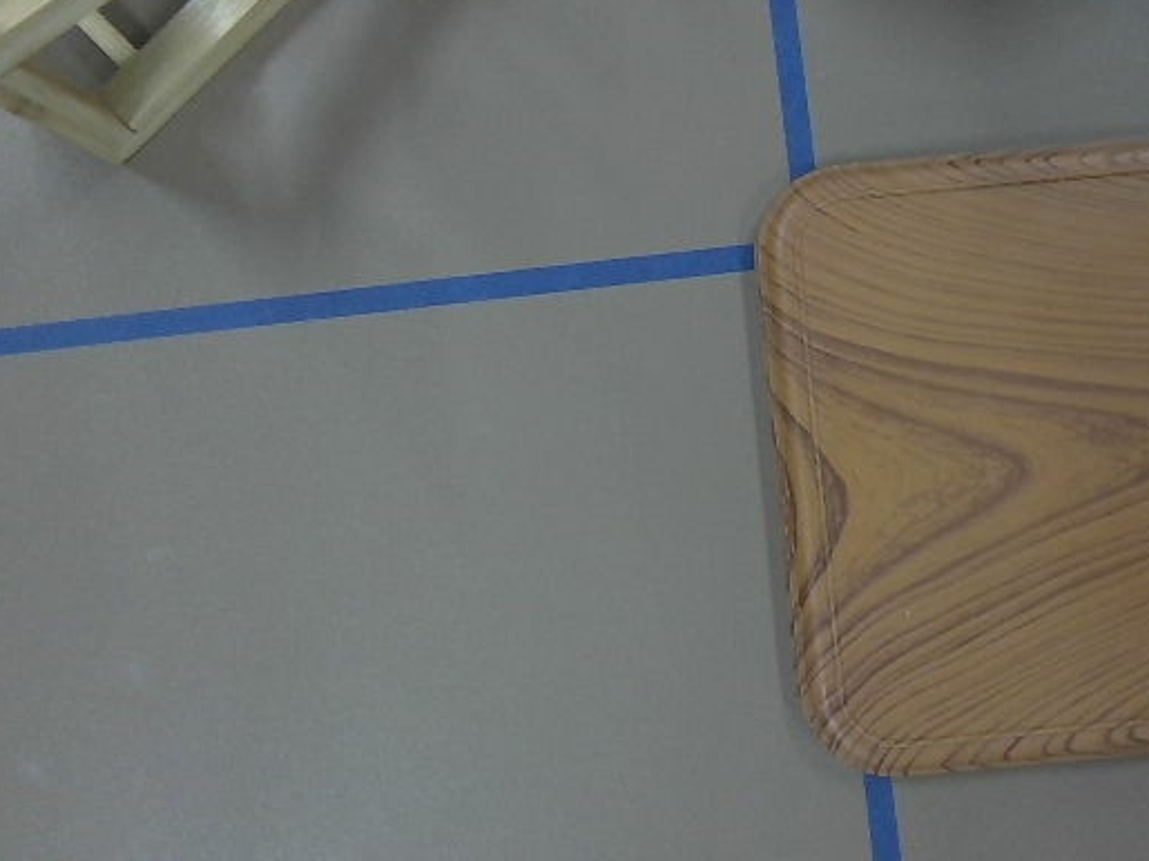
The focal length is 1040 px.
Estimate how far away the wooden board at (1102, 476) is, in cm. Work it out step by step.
Physical span ≈ 21.3 cm
Edge pixels: (1073, 151), (1127, 753)
Span in the image = √((1127 − 1073)² + (753 − 151)²) = 604 px
Depth = focal length × physical span ÷ span in the image = 1040 × 21.3 ÷ 604 = 36.7 cm
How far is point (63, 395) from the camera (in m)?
0.390
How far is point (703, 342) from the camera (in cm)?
38.7
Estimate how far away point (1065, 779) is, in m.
0.370
